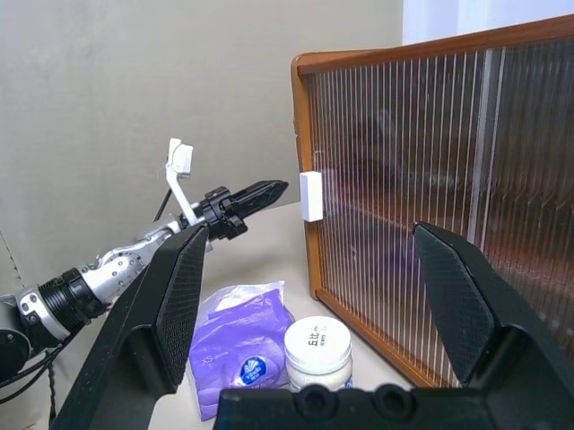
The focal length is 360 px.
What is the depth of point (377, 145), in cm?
30.7
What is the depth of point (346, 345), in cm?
26.6
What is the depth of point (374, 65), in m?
0.28
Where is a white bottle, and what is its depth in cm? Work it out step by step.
Position in the image: (317, 340)
Endpoints: (286, 356), (350, 351)
Size in the image = √((350 − 286)² + (356 − 351)²) = 64 px
True size ≈ 4.8 cm
Depth = focal length × true size ÷ size in the image = 360 × 4.8 ÷ 64 = 27.0 cm
